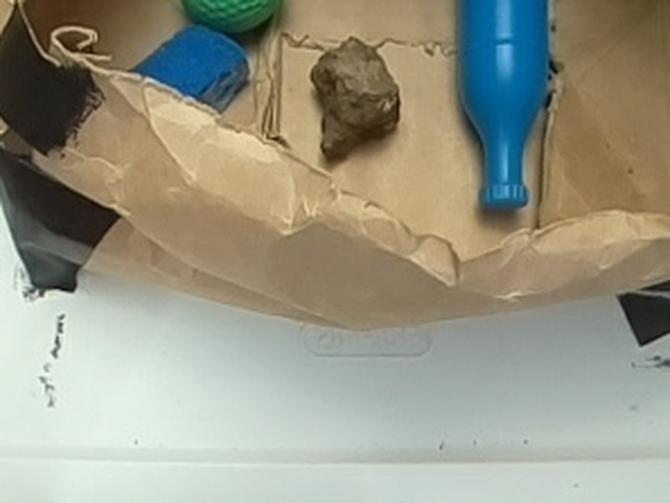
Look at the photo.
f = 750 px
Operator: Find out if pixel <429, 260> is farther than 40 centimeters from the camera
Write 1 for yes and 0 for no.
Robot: 0
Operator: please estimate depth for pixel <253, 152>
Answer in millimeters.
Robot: 168 millimeters.
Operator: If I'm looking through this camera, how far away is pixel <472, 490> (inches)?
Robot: 11.0 inches.
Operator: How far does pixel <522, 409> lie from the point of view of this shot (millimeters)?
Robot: 286 millimeters.
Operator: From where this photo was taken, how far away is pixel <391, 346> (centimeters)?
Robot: 28.5 centimeters.
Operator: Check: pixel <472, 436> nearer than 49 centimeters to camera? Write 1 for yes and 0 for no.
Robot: 1
